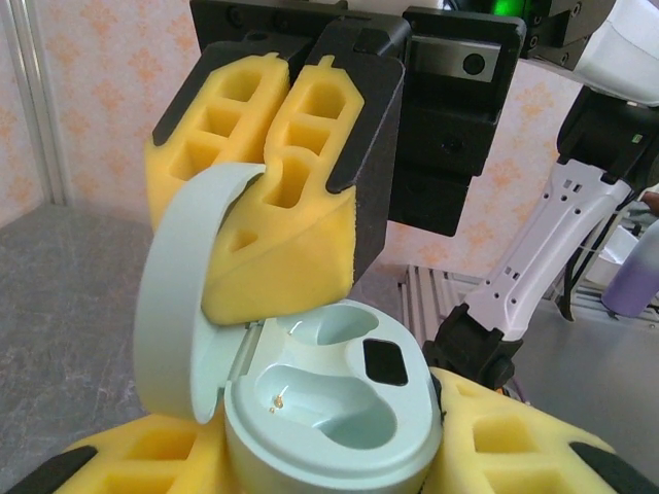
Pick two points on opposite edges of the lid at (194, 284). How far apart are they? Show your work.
Actual size ≈ 4.2 cm
Opposite edges: (181, 417), (207, 169)
Size in the image = sqrt((207 - 181)^2 + (417 - 169)^2) = 249 px
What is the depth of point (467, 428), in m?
0.066
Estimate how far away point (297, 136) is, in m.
0.094
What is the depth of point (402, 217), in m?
0.150
